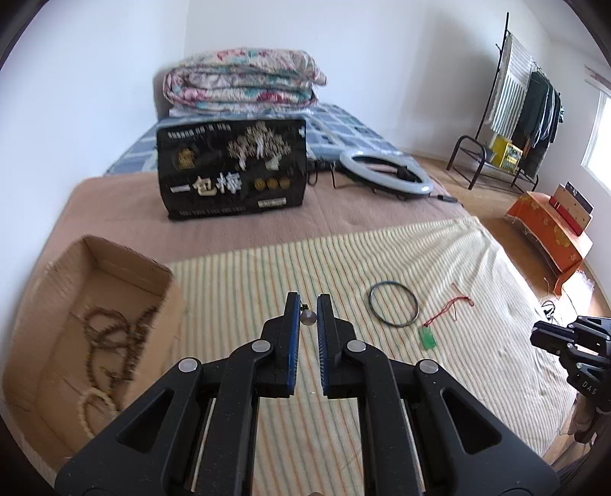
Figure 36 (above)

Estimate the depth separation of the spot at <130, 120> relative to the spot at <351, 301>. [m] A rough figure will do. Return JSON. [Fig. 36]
{"answer_m": 0.30}
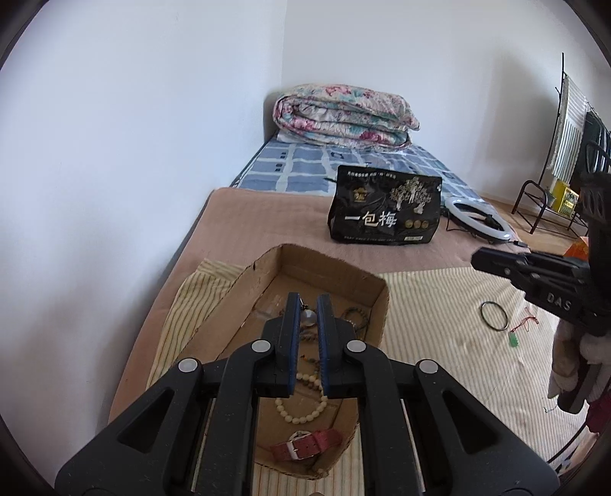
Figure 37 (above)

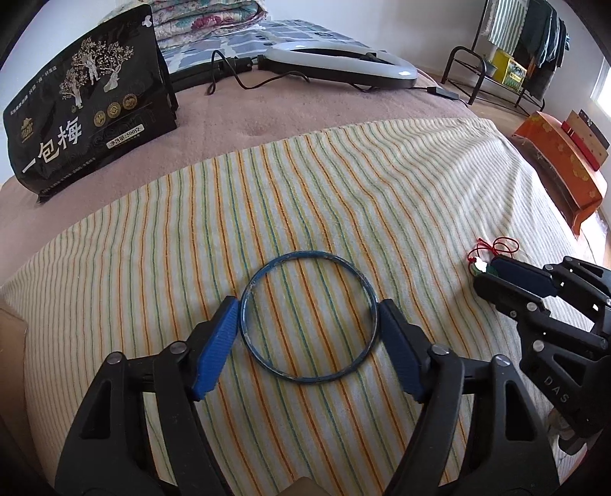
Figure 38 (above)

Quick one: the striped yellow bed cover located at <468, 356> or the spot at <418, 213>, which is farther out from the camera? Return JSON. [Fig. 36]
{"answer": "spot at <418, 213>"}
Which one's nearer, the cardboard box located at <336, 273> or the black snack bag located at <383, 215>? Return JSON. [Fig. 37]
{"answer": "cardboard box"}
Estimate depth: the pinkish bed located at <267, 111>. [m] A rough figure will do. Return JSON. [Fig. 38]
{"answer_m": 0.22}
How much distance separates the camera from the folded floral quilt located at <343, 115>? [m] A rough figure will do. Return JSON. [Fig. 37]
{"answer_m": 1.02}
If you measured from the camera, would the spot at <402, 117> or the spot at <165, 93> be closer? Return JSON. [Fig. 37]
{"answer": "spot at <165, 93>"}
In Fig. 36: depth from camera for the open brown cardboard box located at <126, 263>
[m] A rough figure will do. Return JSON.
{"answer_m": 0.21}
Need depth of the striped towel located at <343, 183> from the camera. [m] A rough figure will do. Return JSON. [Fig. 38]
{"answer_m": 0.16}
